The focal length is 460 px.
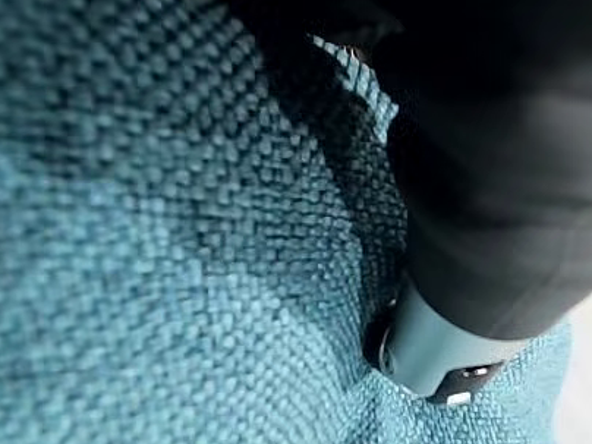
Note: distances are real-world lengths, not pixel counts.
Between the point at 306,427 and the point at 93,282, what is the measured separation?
0.051 meters

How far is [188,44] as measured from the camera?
8.1 centimetres

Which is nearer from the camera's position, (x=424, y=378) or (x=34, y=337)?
(x=34, y=337)

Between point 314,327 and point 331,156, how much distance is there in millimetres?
36

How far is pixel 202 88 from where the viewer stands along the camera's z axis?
8.3 cm

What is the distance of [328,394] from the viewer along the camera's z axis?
0.096 m

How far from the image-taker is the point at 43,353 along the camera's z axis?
69mm

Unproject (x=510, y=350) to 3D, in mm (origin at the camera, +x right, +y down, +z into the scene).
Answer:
(43, 26, 86)

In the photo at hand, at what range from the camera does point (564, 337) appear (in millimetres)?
168

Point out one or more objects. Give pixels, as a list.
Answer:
- teal weave (148, 386)

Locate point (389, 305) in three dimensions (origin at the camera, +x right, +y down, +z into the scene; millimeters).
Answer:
(22, 20, 107)

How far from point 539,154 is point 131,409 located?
0.071 m

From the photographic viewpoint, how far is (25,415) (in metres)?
0.066

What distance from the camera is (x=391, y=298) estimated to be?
0.107 metres

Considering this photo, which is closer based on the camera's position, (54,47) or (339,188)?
(54,47)

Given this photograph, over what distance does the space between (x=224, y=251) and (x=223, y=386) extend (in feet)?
0.080

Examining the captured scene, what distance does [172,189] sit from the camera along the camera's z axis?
7.9 centimetres
